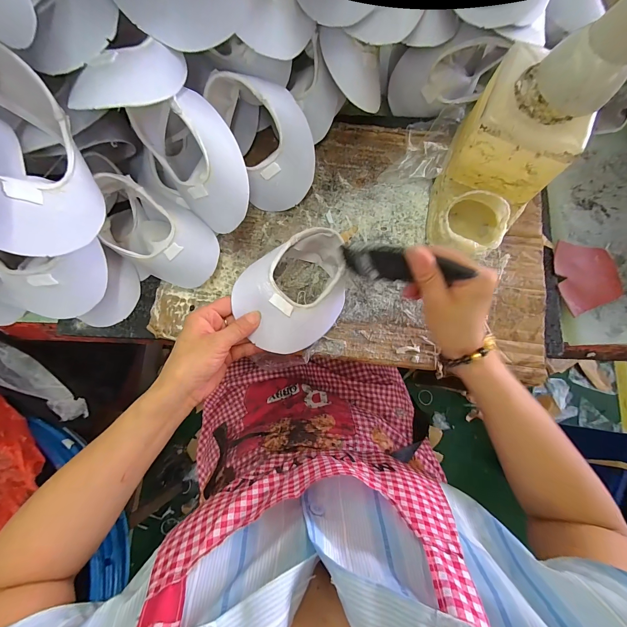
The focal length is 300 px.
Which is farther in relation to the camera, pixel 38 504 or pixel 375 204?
pixel 375 204

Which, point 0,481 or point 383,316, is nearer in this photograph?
point 383,316

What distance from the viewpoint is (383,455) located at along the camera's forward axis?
31.3 cm

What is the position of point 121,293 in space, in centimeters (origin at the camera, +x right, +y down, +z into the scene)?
(-23.9, -2.5, 36.9)

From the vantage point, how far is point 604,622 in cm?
17.6

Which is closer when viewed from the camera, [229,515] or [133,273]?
[229,515]

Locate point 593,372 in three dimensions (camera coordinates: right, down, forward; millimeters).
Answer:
(1032, 217, 1094)

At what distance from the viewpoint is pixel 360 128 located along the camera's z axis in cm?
41.8

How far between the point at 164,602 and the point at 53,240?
0.297 meters

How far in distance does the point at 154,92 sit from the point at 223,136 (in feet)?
0.210

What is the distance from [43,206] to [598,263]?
0.621 metres

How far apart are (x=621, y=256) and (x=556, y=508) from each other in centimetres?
33.3

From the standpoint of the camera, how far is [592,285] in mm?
383

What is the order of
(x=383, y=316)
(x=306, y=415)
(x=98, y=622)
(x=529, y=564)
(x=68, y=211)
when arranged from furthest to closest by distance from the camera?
1. (x=306, y=415)
2. (x=383, y=316)
3. (x=68, y=211)
4. (x=529, y=564)
5. (x=98, y=622)

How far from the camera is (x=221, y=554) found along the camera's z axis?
0.211 metres

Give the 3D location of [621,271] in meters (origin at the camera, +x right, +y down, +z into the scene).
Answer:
(0.404, -0.056, 0.389)

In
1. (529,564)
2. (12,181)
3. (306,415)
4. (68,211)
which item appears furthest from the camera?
(306,415)

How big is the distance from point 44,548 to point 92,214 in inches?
11.36

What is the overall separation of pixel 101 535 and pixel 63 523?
0.047 meters

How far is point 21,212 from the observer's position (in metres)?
0.251

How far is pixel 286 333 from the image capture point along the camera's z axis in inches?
12.68

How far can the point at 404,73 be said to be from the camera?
39.0 cm

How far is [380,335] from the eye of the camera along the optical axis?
0.362m
